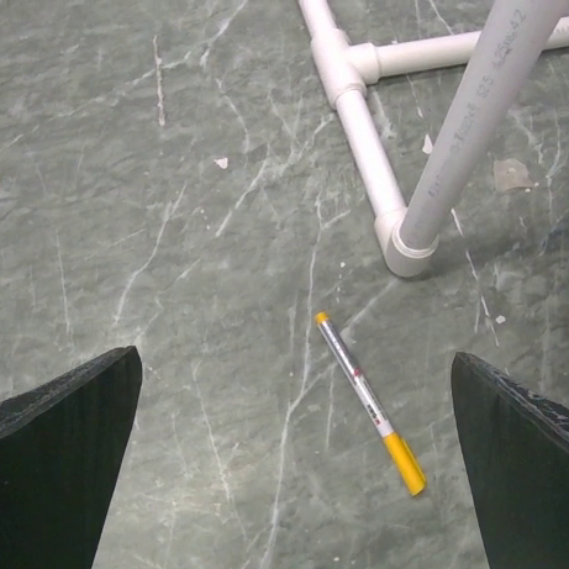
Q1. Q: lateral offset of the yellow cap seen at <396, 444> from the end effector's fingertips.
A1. Right: 6.0 cm

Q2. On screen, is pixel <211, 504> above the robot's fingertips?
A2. No

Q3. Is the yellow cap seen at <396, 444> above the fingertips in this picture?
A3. No

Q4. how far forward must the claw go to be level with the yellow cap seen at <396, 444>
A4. Roughly 7.2 cm

